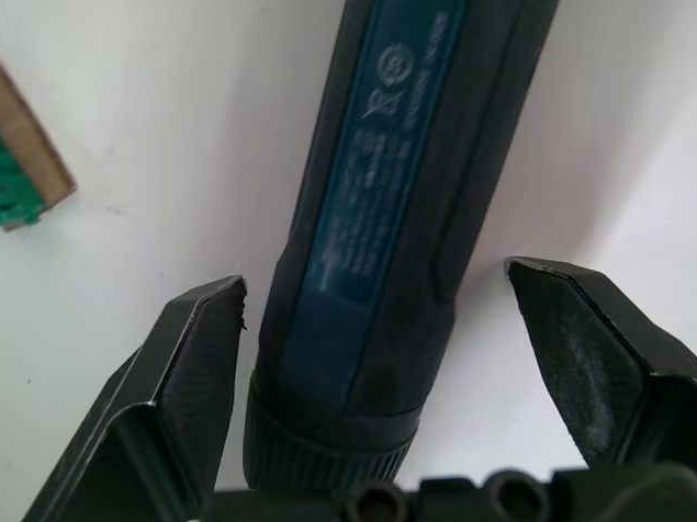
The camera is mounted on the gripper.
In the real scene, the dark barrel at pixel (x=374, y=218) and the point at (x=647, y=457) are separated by 5.4 centimeters, point to point.
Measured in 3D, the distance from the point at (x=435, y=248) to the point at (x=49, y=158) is 9.7 centimeters.
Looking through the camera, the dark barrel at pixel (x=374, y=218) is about 7.1 centimeters away.
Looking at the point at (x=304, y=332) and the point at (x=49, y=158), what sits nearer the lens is the point at (x=304, y=332).
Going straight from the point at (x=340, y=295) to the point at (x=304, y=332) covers 1.1 centimeters.
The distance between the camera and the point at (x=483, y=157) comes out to 7.2 centimeters.
